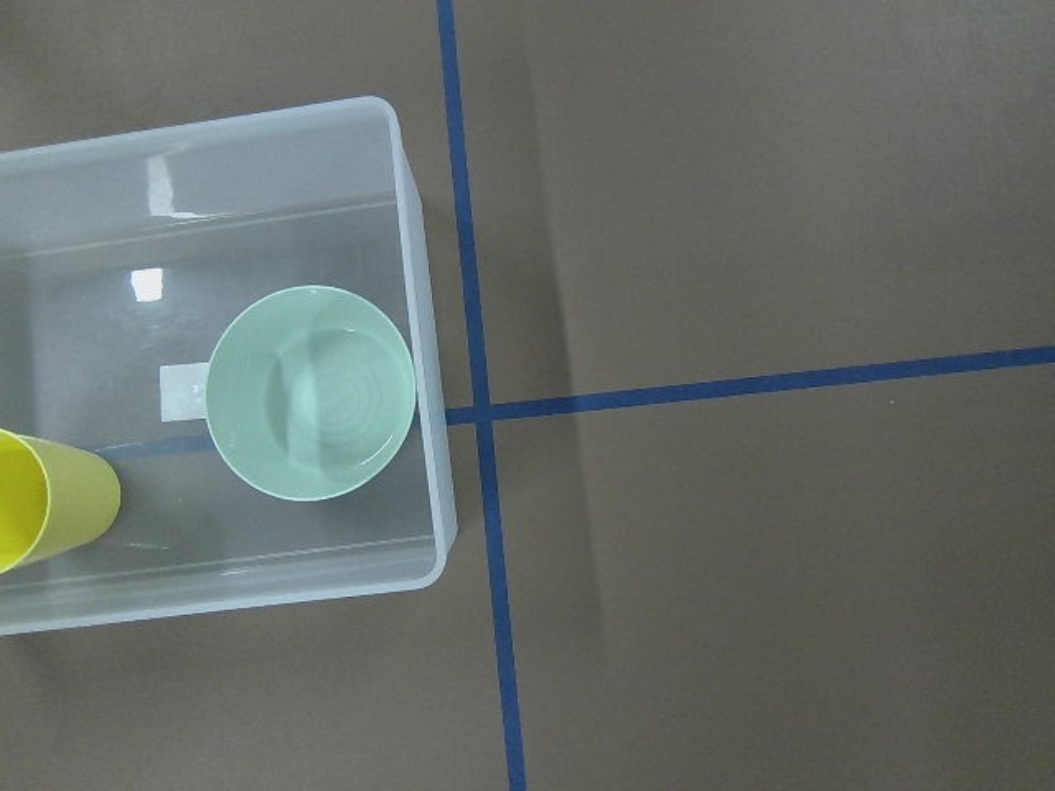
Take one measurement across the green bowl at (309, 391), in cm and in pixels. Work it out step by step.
Physical size ≈ 12.2 cm
Opposite edges: (310, 285), (310, 500)
Size in the image = 500 - 285 = 215 px
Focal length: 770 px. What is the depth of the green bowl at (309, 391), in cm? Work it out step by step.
Distance from the camera = focal length · physical size / size in the image = 770 · 12.2 / 215 = 43.7 cm
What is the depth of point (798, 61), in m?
0.474
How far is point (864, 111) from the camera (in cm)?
46.8
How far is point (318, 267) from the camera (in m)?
0.481
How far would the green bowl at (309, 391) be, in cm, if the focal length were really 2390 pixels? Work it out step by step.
Distance from the camera = focal length · physical size / size in the image = 2390 · 12.2 / 215 = 135.6 cm
